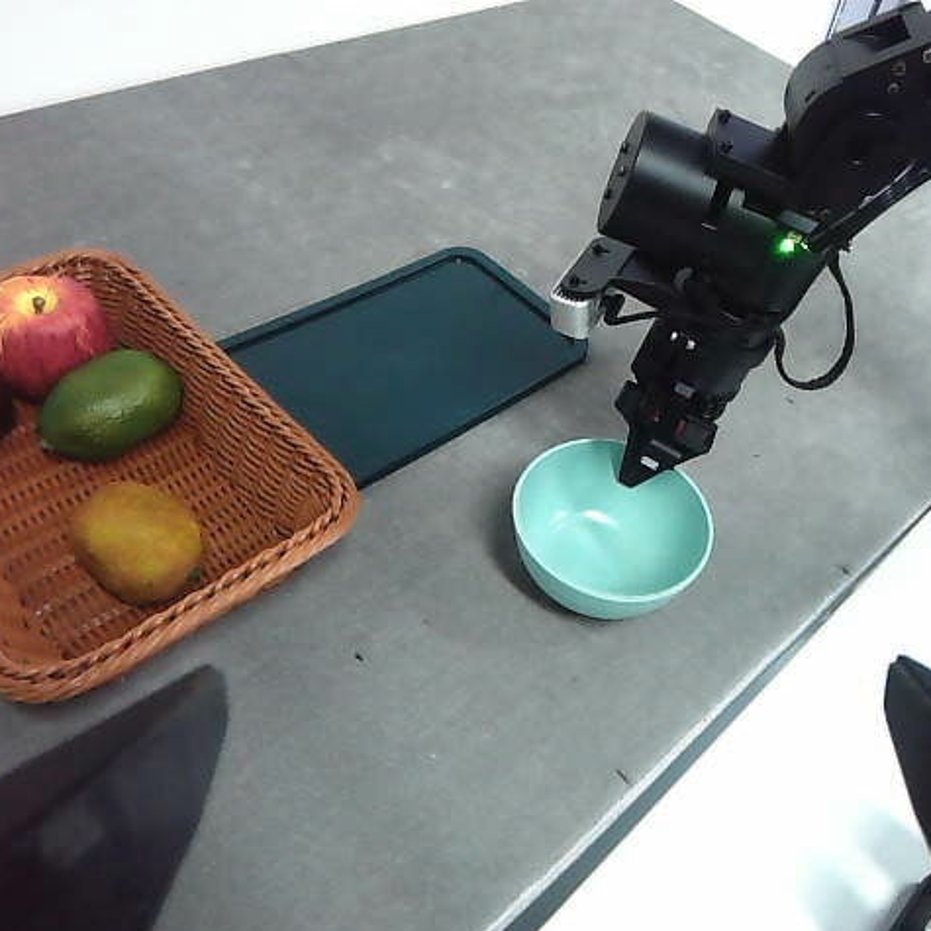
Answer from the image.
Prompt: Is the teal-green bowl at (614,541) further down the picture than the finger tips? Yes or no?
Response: No.

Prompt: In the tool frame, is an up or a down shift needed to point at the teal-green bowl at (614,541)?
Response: To aim directly at the teal-green bowl at (614,541), the end effector must shift, in its own frame, down.

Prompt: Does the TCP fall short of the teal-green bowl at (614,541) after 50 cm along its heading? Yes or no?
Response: no

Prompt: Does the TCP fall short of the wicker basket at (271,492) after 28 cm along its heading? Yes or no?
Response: yes

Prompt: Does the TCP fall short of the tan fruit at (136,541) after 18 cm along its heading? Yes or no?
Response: yes

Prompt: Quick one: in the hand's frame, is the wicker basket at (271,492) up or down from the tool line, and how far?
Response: The gripper's vertical error to the wicker basket at (271,492), expressed in its own frame, is 5.0 in down.

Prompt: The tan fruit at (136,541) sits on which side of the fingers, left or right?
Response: Compared with the jaws, the tan fruit at (136,541) is off to the left.

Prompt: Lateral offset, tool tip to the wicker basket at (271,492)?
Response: The lateral shift required before the jaws line up with the wicker basket at (271,492) is 6.8 in left.

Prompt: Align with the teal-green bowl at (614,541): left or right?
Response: For alignment with the teal-green bowl at (614,541), the direction of travel is right.

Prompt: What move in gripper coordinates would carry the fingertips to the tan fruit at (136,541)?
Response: The hand-frame displacement from the fingertips to the tan fruit at (136,541) is 8.6 in left, 4.9 in down and 12.3 in forward.

